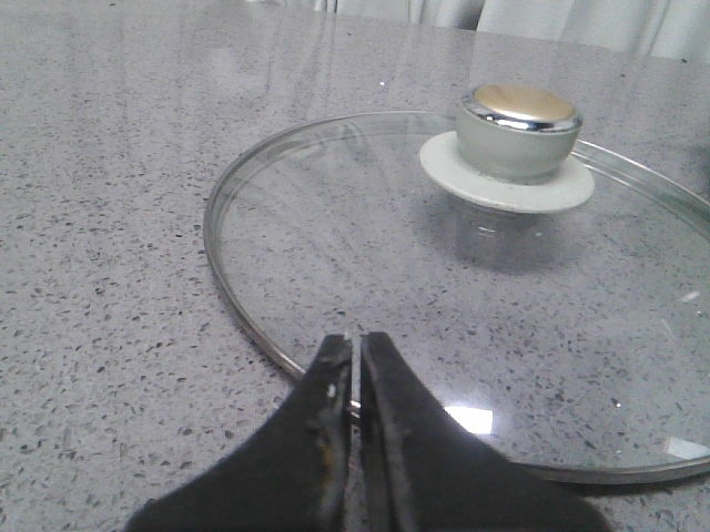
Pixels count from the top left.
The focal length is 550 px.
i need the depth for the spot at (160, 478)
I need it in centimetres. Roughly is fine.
14 centimetres

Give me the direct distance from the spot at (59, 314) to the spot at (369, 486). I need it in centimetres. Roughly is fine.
13 centimetres

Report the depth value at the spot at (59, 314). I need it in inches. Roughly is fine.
7 inches

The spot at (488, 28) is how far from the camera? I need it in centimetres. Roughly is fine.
59 centimetres

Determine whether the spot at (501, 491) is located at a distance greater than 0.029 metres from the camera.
Yep

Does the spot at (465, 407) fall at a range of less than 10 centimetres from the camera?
Nope

